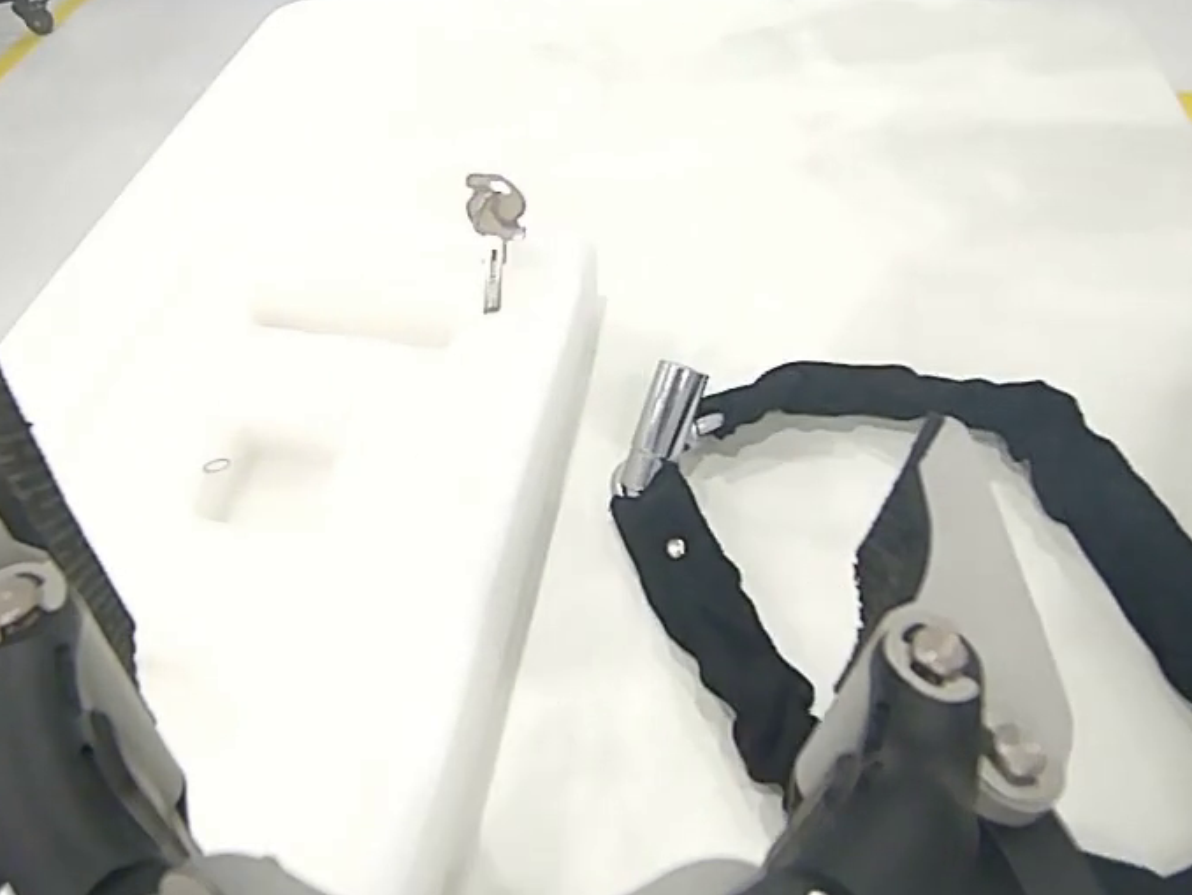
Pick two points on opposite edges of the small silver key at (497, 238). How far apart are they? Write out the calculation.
Actual size ≈ 5.4 cm
Endpoints: (494, 175), (501, 303)
Size in the image = √((501 − 494)² + (303 − 175)²) = 128 px
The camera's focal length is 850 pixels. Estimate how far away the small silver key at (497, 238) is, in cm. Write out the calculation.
Depth = focal length × actual size / size in the image = 850 × 5.4 / 128 = 35.9 cm
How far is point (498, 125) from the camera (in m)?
0.518
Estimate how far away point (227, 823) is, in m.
0.248
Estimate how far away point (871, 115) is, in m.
0.474
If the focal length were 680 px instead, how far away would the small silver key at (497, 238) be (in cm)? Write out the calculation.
Depth = focal length × actual size / size in the image = 680 × 5.4 / 128 = 28.7 cm
